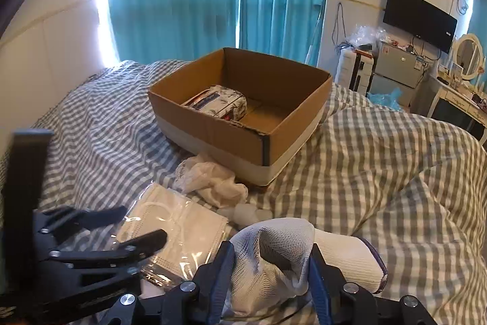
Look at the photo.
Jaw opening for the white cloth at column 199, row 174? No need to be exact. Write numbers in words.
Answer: Two inches.
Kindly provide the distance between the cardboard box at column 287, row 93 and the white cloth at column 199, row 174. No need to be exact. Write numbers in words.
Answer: Nine inches.
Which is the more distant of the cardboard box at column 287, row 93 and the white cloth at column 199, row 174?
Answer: The cardboard box.
